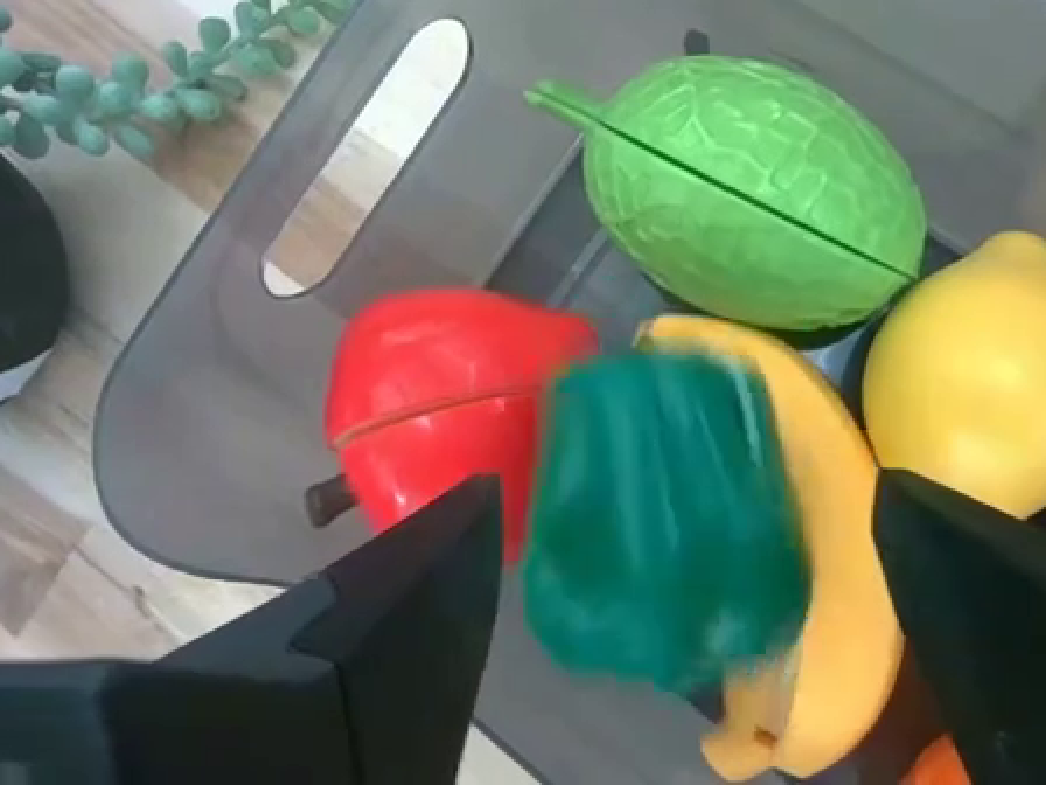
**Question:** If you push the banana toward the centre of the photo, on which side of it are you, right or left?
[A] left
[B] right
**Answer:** [B]

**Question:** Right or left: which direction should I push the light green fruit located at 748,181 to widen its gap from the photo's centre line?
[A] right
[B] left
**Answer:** [A]

